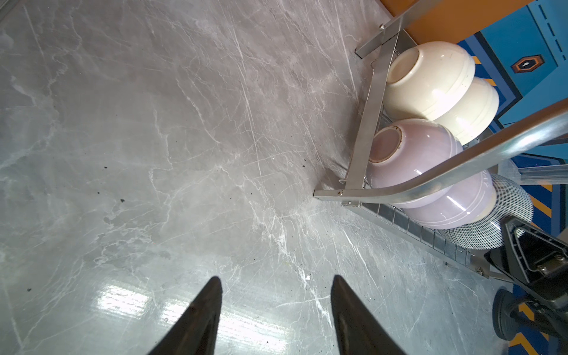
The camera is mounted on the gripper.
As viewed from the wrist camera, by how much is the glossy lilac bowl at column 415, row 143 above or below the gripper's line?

16mm up

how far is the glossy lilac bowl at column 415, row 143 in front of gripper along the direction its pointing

around 153mm

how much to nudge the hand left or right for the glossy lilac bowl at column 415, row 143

155mm right

